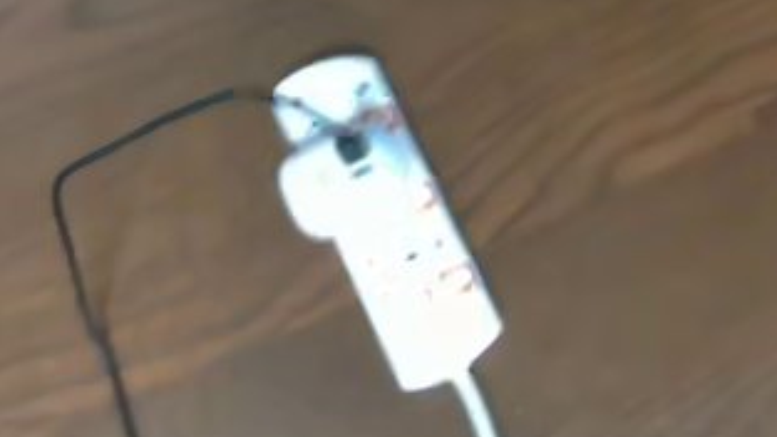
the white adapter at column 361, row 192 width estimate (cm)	7
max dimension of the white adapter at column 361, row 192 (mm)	210
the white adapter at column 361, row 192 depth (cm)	45
